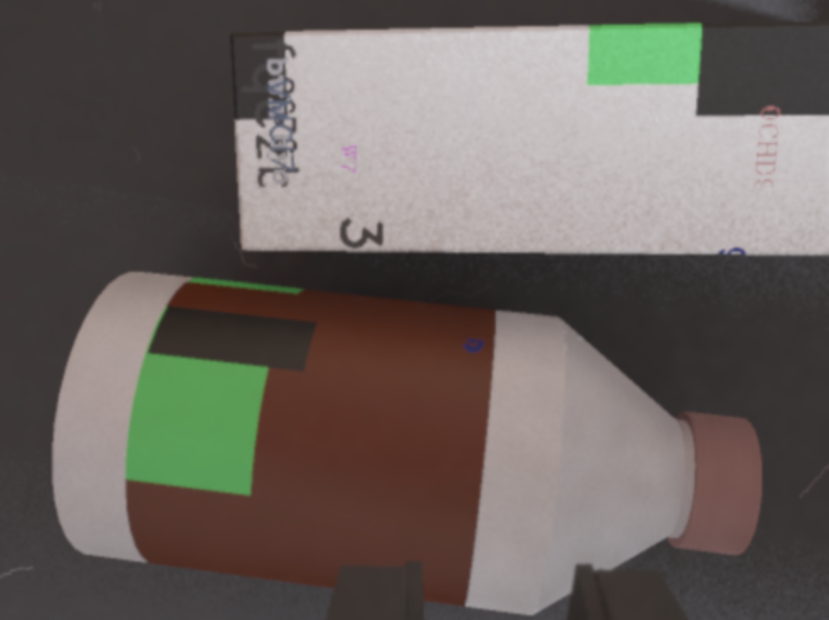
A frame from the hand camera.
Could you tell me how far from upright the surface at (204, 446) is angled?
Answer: 77°.
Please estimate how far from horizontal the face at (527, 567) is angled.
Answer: 16°.
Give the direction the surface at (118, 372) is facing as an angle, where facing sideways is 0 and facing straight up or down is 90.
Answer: 54°.
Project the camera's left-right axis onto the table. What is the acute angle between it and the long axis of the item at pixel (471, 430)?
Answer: 5°.
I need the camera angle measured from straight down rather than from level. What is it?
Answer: 15°.
